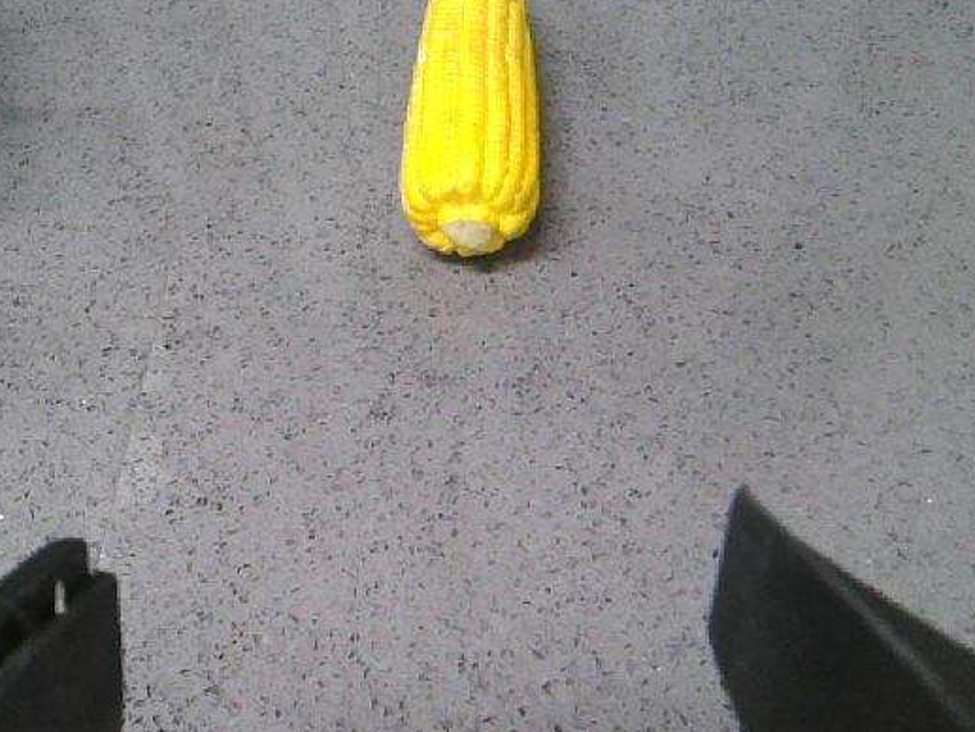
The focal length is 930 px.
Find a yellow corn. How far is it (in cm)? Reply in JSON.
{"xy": [470, 157], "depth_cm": 32.3}
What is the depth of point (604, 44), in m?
0.43
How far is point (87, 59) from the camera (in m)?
0.45
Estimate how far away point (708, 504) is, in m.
0.29
